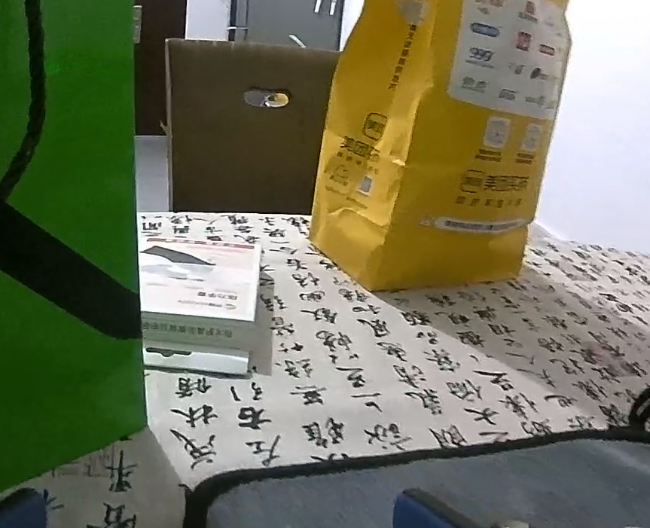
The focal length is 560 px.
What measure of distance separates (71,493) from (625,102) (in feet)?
4.010

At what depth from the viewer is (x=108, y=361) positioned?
0.229m

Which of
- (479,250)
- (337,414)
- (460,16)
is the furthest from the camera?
(479,250)

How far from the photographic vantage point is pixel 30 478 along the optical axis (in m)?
0.209

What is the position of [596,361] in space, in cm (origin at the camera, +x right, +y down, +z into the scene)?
(21.6, 6.7, 40.2)

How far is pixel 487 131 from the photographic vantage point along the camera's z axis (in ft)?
1.293

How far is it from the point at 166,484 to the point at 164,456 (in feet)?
0.061

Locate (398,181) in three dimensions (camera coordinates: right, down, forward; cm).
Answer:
(5.5, -6.1, 41.4)

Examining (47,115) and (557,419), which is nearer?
(47,115)

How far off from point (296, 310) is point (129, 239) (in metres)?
0.191

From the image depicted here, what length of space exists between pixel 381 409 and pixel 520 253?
271 mm

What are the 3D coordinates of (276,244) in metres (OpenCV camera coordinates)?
(-0.044, -0.018, 0.509)

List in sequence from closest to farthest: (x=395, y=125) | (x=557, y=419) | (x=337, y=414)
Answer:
(x=337, y=414) < (x=557, y=419) < (x=395, y=125)

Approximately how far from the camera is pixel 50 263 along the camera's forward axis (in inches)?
7.61

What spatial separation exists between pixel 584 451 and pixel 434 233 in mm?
208

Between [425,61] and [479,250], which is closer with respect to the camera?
[425,61]

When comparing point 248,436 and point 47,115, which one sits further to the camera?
point 248,436

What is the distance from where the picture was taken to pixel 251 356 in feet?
1.087

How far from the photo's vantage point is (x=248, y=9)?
2.741 metres

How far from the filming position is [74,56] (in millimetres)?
173

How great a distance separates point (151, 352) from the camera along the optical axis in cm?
31.0

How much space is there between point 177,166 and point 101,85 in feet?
3.036

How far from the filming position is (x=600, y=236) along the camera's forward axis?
1144 millimetres
